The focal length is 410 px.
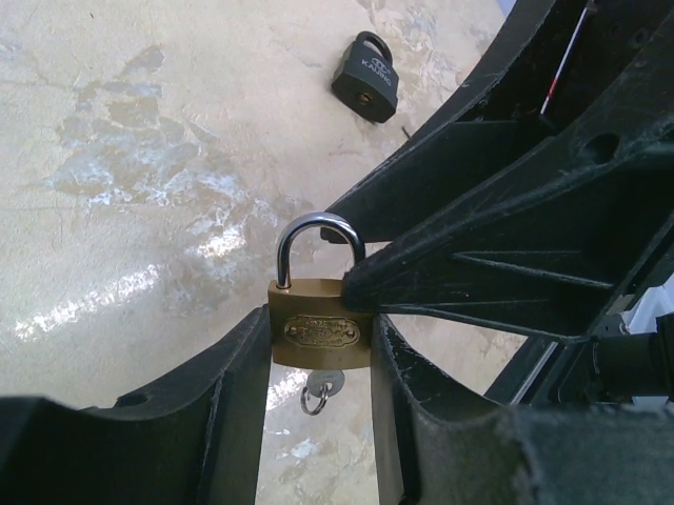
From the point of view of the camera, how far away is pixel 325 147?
1.050 ft

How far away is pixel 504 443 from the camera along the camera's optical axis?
0.04 meters

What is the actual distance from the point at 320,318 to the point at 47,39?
0.740 feet

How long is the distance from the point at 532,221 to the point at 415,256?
1.34 inches

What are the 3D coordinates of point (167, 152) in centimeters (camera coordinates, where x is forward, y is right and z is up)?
(24.6, -10.6, 6.2)

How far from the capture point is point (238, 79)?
0.951ft

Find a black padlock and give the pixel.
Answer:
(365,80)

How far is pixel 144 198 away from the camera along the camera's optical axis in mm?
230

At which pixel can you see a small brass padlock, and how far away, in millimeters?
(316, 328), 140 millimeters

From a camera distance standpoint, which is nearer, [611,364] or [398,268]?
[398,268]

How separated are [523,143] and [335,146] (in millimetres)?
199

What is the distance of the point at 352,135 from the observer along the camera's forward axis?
34.1cm

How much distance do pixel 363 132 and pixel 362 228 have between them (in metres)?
0.22

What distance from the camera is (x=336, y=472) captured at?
0.826ft

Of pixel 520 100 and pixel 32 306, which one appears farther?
pixel 32 306

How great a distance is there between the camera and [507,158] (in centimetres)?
15.0

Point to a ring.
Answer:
[318, 387]

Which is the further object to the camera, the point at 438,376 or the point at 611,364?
the point at 611,364

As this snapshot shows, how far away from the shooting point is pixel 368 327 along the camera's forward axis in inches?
5.50

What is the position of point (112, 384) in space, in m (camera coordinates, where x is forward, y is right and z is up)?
(0.198, -0.113, -0.063)
